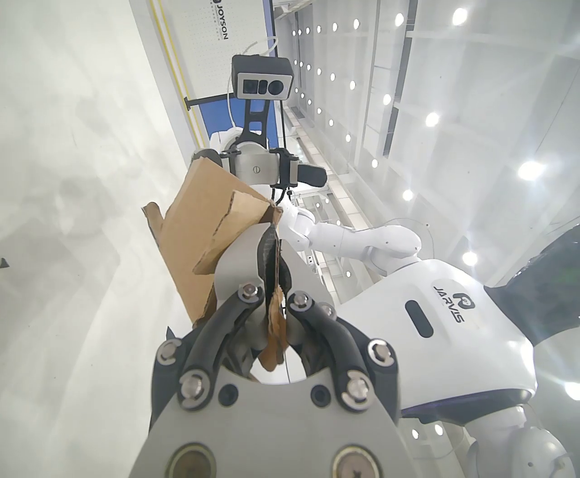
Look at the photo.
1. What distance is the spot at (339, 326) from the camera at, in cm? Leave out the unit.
7.7
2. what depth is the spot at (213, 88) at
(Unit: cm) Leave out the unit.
245.9
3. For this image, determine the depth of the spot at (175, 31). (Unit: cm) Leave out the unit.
207.9
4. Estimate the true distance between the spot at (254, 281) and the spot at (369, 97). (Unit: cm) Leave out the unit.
644.5
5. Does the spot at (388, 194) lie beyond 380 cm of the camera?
yes
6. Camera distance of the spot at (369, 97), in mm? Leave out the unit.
5026
